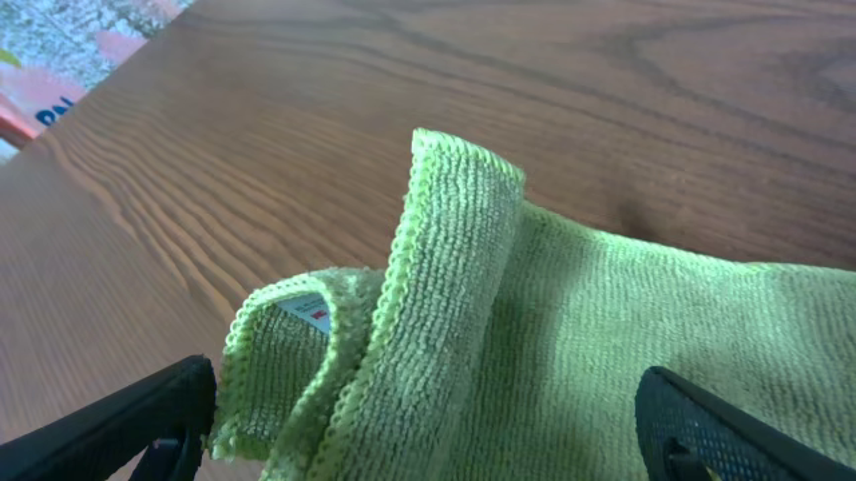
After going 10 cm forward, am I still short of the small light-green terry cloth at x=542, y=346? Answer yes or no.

no

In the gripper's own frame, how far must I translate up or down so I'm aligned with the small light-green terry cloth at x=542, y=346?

2.6 cm down

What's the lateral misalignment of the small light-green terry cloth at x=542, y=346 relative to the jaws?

4.1 cm right

